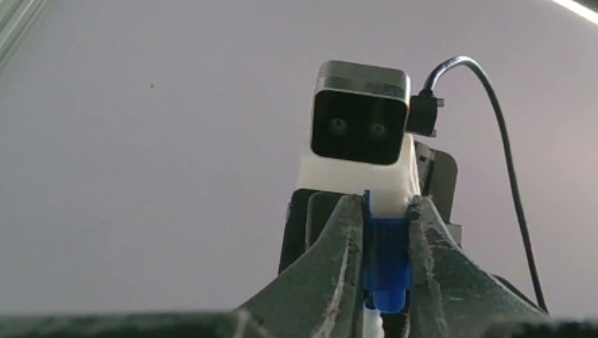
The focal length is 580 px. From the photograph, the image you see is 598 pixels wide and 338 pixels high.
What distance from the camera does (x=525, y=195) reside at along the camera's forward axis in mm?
719

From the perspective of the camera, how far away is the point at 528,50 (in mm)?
745

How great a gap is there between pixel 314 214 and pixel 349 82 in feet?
0.19

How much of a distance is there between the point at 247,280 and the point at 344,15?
0.36 m

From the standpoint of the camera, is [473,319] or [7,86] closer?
[473,319]

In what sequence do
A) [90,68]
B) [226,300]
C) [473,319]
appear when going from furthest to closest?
[90,68] → [226,300] → [473,319]

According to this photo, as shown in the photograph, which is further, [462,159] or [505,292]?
[462,159]

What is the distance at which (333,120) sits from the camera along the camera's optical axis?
24.9 cm

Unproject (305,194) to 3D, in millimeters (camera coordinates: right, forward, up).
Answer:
(4, 254, -11)

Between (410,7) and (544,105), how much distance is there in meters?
0.23

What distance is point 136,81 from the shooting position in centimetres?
76.5

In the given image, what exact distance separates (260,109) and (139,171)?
164 mm

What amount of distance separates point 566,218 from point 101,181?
585 millimetres

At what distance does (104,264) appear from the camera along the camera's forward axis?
735 millimetres

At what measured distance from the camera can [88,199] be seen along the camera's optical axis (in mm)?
746

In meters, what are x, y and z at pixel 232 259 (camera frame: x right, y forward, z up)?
(-0.077, 0.727, -0.108)

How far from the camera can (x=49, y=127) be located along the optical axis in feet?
2.50

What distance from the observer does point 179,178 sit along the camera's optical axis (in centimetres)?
74.5

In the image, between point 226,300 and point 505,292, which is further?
point 226,300

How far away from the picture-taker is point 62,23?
0.78 m

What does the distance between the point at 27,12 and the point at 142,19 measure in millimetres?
136

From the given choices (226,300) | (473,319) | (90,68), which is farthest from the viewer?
(90,68)

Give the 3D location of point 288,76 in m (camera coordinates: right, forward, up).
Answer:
(-0.011, 0.756, 0.121)
